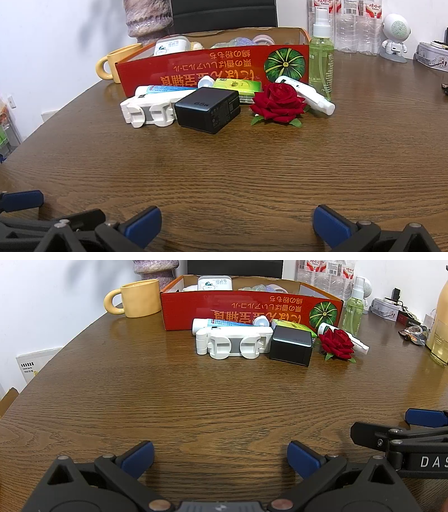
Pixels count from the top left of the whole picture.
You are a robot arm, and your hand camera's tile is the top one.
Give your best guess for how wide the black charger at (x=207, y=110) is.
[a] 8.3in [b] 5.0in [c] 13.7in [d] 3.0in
d
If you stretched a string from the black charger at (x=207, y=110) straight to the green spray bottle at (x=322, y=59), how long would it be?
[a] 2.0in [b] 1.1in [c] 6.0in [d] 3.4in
c
